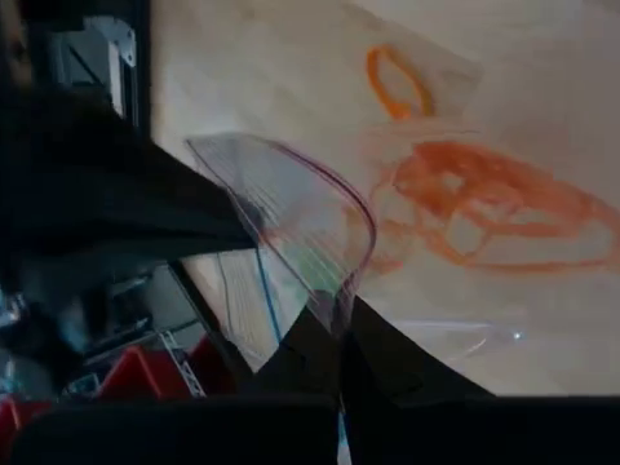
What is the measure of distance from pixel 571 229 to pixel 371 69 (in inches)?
6.45

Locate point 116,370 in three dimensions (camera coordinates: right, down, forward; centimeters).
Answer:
(-60.6, 43.2, 128.9)

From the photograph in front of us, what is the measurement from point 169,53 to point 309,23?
285mm

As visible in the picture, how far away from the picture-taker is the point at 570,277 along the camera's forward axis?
0.736 ft

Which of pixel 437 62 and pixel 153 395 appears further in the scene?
pixel 153 395

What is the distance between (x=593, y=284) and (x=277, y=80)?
0.951ft

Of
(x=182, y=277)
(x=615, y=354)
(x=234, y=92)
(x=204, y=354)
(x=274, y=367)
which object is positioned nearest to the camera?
(x=274, y=367)

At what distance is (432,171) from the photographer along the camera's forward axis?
10.80 inches

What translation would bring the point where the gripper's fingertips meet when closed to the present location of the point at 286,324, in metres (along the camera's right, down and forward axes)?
(-0.036, 0.085, 0.363)

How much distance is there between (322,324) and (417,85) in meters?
0.225

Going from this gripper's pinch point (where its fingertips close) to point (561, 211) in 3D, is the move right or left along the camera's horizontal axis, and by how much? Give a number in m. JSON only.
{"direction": "right", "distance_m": 0.123}

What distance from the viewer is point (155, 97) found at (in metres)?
0.611

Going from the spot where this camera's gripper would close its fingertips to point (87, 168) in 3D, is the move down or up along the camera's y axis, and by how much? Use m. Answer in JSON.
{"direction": "up", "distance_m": 0.041}

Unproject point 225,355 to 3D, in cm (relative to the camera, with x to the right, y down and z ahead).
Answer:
(-12.3, 17.8, 59.9)

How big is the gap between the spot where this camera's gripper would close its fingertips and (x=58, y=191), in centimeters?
10.0

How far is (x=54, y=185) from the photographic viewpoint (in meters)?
0.134

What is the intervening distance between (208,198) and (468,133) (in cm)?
17.0

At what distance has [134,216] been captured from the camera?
0.142 metres

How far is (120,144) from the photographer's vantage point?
0.147 metres

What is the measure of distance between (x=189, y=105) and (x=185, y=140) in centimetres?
5.5

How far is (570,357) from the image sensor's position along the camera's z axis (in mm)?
235

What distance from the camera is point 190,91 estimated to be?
1.697ft

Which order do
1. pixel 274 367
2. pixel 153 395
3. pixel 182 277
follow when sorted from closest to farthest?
pixel 274 367 < pixel 182 277 < pixel 153 395

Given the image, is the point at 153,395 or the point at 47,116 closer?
the point at 47,116

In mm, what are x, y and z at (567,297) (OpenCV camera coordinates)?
(140, 36, 228)

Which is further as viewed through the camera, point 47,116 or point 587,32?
point 587,32

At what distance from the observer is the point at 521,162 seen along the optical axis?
0.752 feet
